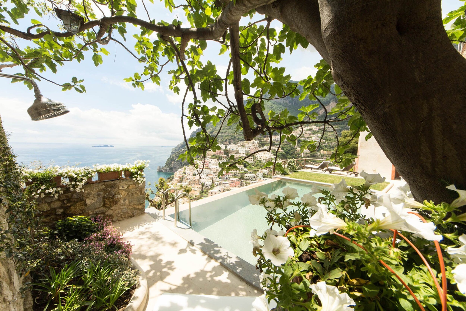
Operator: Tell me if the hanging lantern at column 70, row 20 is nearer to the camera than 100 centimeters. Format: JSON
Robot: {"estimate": false}
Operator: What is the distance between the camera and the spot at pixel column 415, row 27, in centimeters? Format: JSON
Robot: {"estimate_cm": 108.9}
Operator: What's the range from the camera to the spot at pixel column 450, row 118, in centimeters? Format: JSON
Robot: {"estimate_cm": 107.0}
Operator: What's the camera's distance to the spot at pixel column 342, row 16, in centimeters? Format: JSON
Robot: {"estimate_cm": 110.8}
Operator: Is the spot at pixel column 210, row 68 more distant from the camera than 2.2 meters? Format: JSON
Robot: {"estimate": false}
